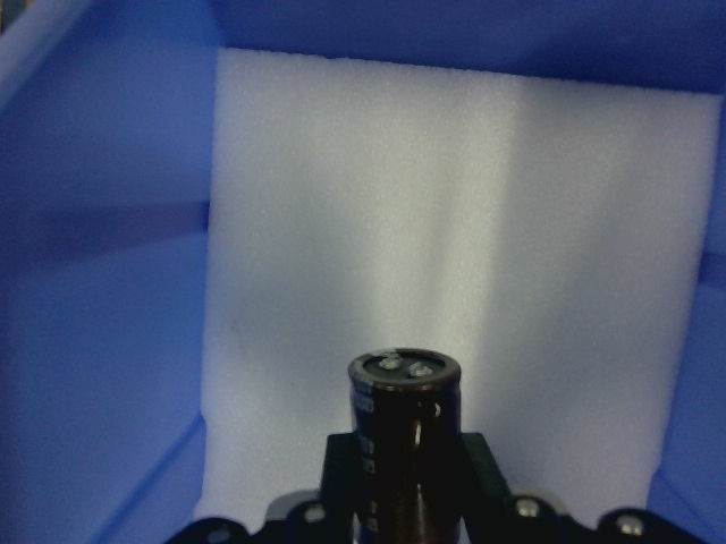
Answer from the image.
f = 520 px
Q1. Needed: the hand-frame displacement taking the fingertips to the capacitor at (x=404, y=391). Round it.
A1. 0 cm left, 3 cm up, 3 cm back.

